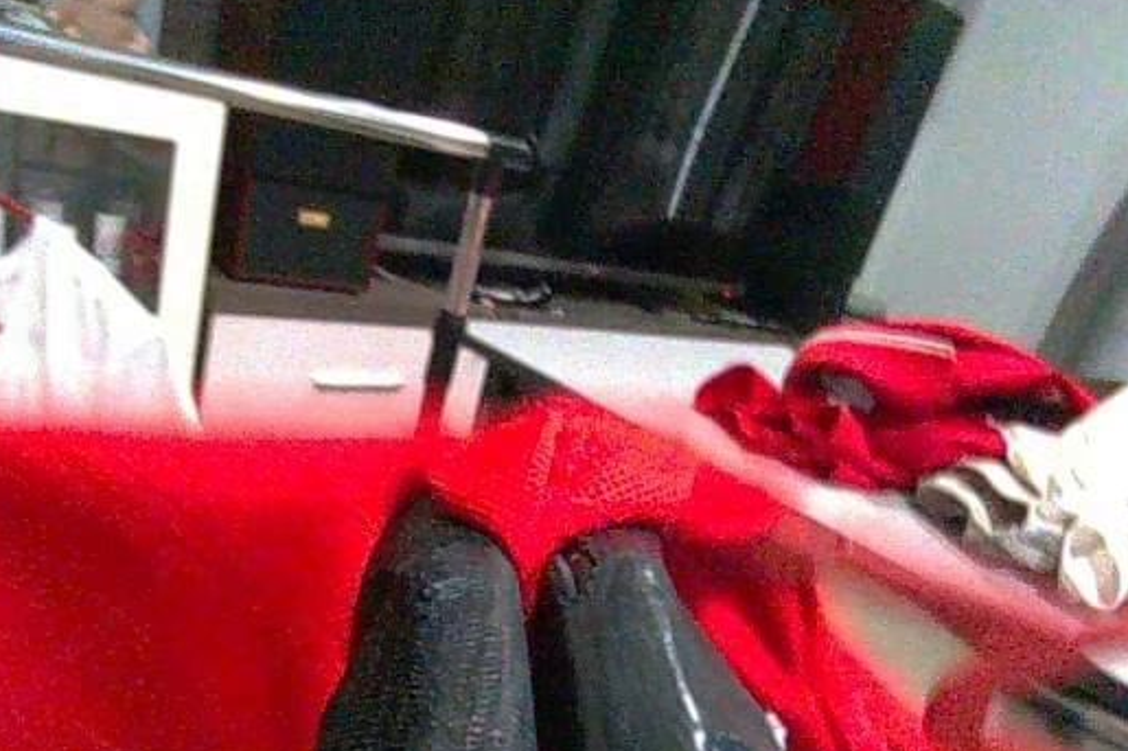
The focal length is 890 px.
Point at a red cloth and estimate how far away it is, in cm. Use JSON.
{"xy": [936, 377], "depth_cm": 79.0}
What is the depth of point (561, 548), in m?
0.075
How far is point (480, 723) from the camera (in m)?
0.059
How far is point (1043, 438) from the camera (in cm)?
74.9
